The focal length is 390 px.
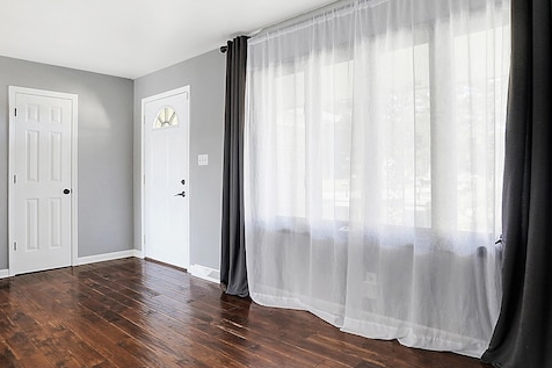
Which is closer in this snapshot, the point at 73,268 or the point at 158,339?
the point at 158,339

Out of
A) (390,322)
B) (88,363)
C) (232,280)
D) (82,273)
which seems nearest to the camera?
(88,363)

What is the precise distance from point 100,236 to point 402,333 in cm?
410

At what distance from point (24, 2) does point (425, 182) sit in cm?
341

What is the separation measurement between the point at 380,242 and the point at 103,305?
2.49 meters

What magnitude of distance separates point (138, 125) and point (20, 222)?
194 centimetres

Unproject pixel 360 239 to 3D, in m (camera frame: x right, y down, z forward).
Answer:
(0.63, 0.42, 2.98)

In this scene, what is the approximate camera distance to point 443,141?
262cm

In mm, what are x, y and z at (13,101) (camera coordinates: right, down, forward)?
(-3095, -971, 4378)

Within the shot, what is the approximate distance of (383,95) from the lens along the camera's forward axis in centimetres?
287

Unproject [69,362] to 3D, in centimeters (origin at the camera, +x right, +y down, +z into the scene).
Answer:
(-130, 112, 240)

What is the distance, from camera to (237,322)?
3.14 meters

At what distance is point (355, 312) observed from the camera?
9.82ft

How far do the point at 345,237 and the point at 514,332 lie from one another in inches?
48.5

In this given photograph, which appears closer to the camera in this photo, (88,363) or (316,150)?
(88,363)

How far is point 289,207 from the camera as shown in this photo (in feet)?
11.5

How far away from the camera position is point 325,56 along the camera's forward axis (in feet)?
10.6

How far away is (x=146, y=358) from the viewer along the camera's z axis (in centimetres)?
249

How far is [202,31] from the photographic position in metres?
3.78

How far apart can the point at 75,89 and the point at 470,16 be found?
4.56 metres

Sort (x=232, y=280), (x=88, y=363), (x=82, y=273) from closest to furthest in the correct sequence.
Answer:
(x=88, y=363) → (x=232, y=280) → (x=82, y=273)

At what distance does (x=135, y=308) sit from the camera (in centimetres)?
340

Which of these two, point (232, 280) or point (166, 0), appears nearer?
point (166, 0)
